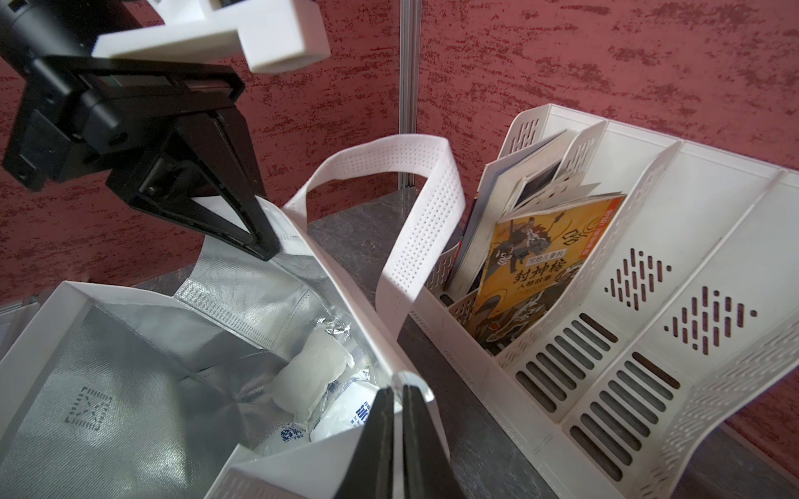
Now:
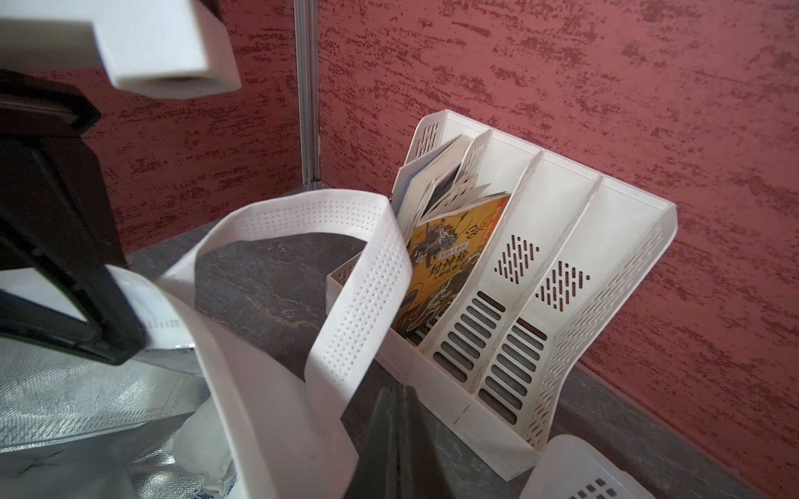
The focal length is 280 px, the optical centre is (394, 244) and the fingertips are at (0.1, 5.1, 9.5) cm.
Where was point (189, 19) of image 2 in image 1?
[291, 11]
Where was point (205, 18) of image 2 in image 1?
[302, 8]
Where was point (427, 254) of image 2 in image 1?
[511, 257]
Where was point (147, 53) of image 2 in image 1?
[267, 43]
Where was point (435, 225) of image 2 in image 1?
[521, 224]
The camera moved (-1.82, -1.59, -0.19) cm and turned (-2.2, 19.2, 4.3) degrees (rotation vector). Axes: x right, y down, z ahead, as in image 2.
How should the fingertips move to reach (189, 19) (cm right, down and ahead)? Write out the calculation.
Match in image 1: (291, 11)
Lens distortion: small
Corrected for the turn = (291, 11) rotated by (2.2, -19.2, -4.3) degrees = (132, -52)
Shift in y = -52 − 19 = -71 px
Pixels from centre = -52 − 244 = -296 px
Depth = (focal length × move down − pixels from centre × move ahead) / shift = (280 × (-1.59) − (-296) × (-0.19)) / (-71) = (-445.2 − 56.24) / (-71) = -501.44 / (-71) = 7.1 cm
Right of the camera ≈ -5.2 cm
Down from the camera ≈ -5.3 cm
Offset = (right, down, depth) − fingertips = (-5.2, -5.3, 7.1) − (0.1, 5.1, 9.5) = (-5.3, -10.4, -2.4) cm
If I closed now, would that point be between the fingertips? no
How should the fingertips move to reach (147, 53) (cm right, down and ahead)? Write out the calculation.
Match in image 1: (267, 43)
Lens distortion: small
Corrected for the turn = (267, 43) rotated by (2.2, -19.2, -4.3) degrees = (97, -16)
Shift in y = -16 − 53 = -69 px
Pixels from centre = -16 − 244 = -260 px
Depth = (focal length × move down − pixels from centre × move ahead) / shift = (280 × (-1.59) − (-260) × (-0.19)) / (-69) = (-445.2 − 49.4) / (-69) = -494.6 / (-69) = 7.2 cm
Right of the camera ≈ -6.3 cm
Down from the camera ≈ -4.6 cm
Offset = (right, down, depth) − fingertips = (-6.3, -4.6, 7.2) − (0.1, 5.1, 9.5) = (-6.4, -9.7, -2.3) cm
If I closed now, would that point be between the fingertips? no
